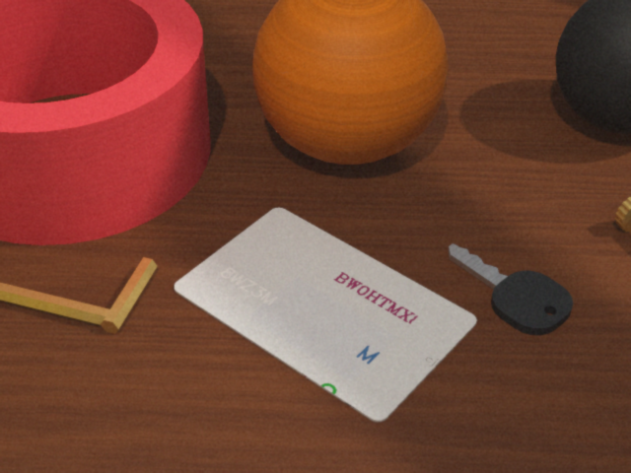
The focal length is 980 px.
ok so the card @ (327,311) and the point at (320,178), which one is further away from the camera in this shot The point at (320,178)
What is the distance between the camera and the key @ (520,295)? 0.32 meters
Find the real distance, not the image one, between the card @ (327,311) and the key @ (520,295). 0.06 meters
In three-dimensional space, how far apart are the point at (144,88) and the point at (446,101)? 0.14 meters
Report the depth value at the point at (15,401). 0.29 meters
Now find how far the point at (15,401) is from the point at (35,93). 0.16 meters
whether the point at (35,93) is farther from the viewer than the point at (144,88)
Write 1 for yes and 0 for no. 1
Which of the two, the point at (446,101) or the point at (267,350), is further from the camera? The point at (446,101)
